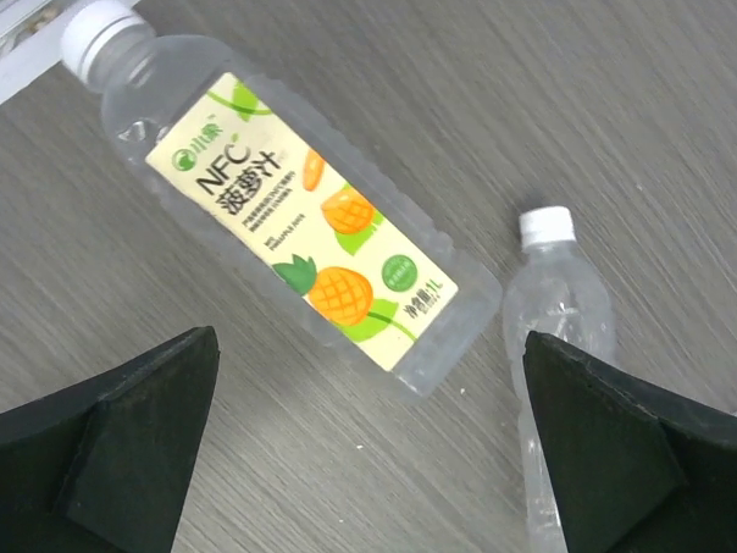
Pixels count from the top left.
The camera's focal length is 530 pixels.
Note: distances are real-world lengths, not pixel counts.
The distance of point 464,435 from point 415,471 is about 0.038 meters.
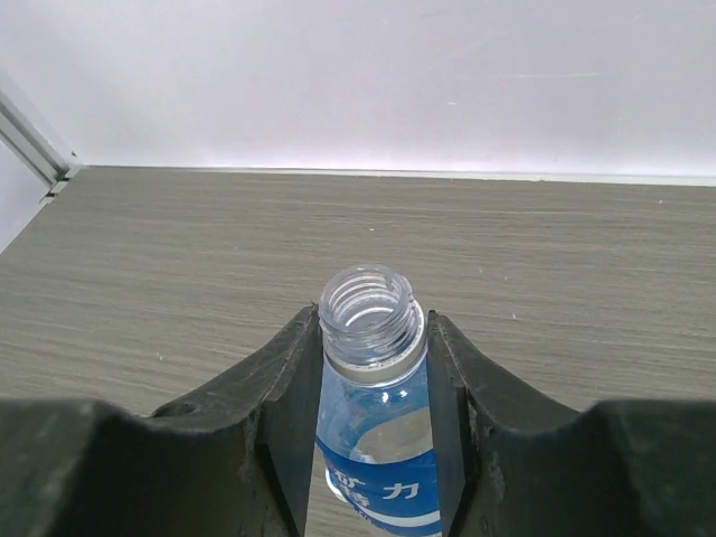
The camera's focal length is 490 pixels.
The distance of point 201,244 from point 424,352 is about 0.383 meters.
